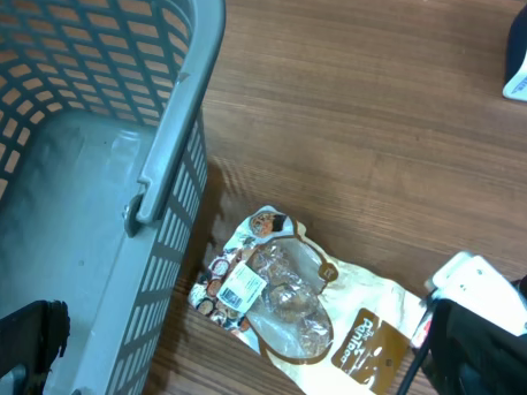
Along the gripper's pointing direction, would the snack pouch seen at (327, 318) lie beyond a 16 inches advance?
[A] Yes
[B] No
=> [B] No
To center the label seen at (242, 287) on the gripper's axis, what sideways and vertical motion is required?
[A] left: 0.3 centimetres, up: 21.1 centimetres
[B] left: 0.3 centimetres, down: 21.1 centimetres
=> [B] left: 0.3 centimetres, down: 21.1 centimetres
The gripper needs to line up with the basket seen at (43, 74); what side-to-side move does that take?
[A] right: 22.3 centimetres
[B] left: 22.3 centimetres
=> [B] left: 22.3 centimetres
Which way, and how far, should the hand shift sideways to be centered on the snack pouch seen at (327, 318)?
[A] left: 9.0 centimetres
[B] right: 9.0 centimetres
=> [B] right: 9.0 centimetres
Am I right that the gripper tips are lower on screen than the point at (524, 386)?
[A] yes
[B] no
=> [B] no
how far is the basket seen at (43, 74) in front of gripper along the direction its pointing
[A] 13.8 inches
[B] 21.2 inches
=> [A] 13.8 inches
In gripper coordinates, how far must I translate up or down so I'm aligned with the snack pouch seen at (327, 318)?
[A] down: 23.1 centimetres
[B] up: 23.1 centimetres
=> [A] down: 23.1 centimetres
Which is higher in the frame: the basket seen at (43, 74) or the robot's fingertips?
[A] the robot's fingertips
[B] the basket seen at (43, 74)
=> [B] the basket seen at (43, 74)
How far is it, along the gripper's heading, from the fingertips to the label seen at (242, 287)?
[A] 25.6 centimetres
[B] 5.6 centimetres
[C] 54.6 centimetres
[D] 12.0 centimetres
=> [A] 25.6 centimetres
